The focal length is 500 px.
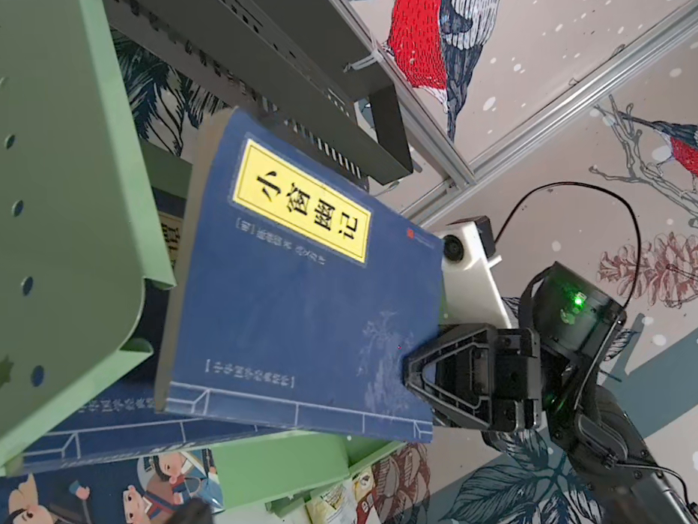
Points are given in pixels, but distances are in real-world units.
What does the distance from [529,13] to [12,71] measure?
2.132 feet

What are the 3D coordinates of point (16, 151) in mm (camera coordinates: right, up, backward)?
(-120, 39, -199)

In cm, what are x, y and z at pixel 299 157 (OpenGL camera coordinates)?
(-2.4, 5.1, -25.9)

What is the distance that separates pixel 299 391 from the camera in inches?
9.66

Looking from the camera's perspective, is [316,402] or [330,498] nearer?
[316,402]

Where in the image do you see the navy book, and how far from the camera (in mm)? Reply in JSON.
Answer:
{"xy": [296, 303], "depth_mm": 249}

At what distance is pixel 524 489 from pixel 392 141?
59.1cm

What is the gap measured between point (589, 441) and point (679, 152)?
609 millimetres

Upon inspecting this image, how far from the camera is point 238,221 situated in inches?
9.05

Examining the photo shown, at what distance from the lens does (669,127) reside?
787 mm

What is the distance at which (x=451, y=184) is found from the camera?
942mm

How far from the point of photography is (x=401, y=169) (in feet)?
1.73

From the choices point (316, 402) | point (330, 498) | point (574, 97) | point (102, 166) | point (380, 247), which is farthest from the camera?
point (574, 97)

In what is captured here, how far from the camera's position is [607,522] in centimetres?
8.9

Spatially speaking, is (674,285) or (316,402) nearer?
(316,402)

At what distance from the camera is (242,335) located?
0.22 meters

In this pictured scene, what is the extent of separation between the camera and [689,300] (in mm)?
731

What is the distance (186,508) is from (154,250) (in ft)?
0.28
